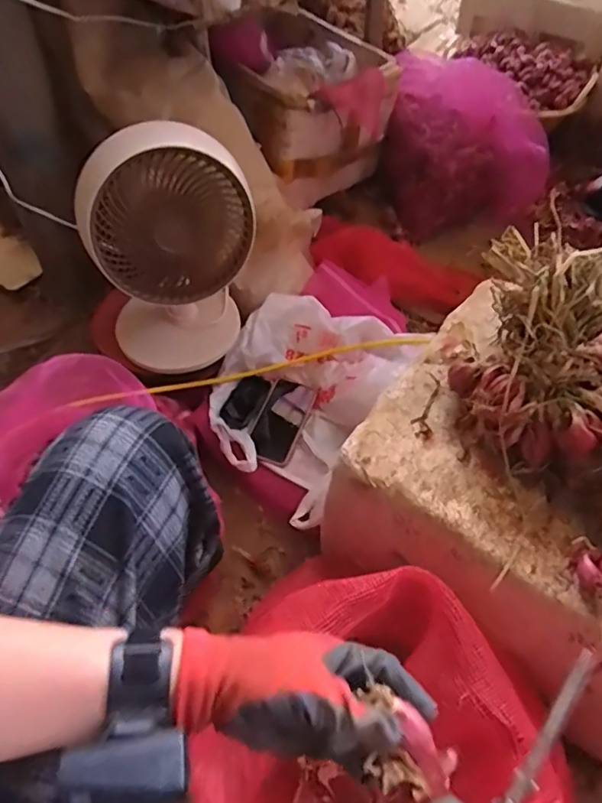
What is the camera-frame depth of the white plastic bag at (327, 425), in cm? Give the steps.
Edge pixels: (404, 344), (296, 529)
Actual span across the line of sight ≈ 36.0 cm
Span in pixels = √((404 − 296)² + (529 − 344)²) = 214 px
Focal length ≈ 560 px
Depth = focal length × actual span ÷ span in pixels = 560 × 36.0 ÷ 214 = 94.2 cm
